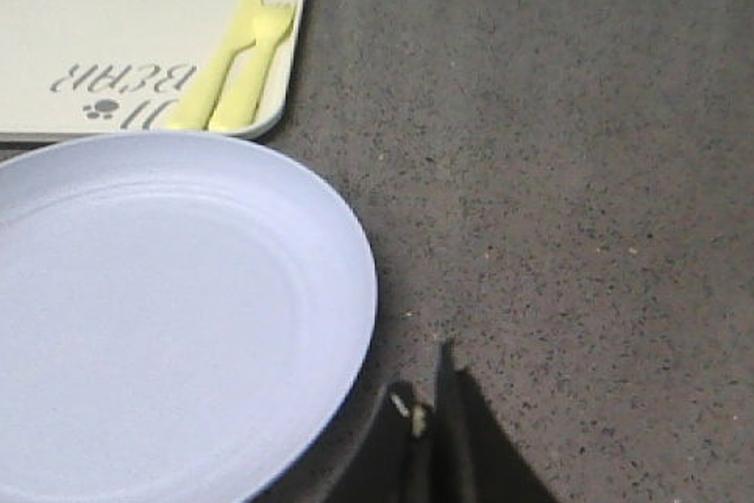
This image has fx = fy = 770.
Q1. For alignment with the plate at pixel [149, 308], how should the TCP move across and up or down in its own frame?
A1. left: 0.127 m and down: 0.087 m

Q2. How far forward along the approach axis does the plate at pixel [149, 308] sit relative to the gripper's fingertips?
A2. 0.217 m

